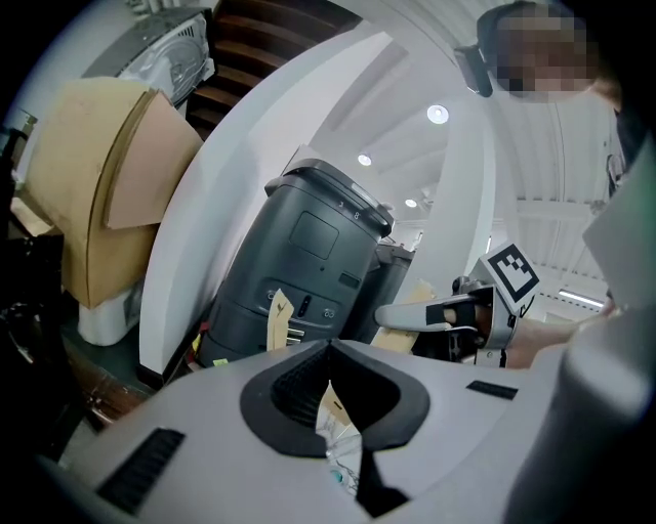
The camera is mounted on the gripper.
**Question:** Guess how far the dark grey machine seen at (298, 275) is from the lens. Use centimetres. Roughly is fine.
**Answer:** About 53 centimetres.

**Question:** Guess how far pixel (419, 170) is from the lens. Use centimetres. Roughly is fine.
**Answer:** About 452 centimetres.

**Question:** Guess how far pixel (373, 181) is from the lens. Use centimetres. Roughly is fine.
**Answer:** About 556 centimetres.

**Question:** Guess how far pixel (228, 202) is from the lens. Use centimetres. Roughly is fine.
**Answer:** About 49 centimetres.

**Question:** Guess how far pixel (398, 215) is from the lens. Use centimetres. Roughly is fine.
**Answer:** About 653 centimetres.

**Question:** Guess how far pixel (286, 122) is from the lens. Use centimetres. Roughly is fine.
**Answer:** About 55 centimetres.

